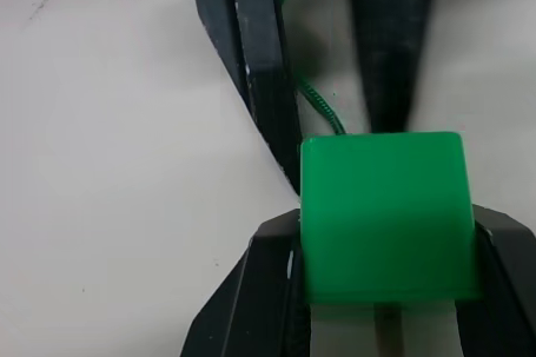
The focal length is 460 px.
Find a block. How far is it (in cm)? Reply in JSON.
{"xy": [386, 204], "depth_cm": 7.6}
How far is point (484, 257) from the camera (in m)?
0.072
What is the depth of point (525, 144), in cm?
10.9
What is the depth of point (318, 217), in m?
0.076
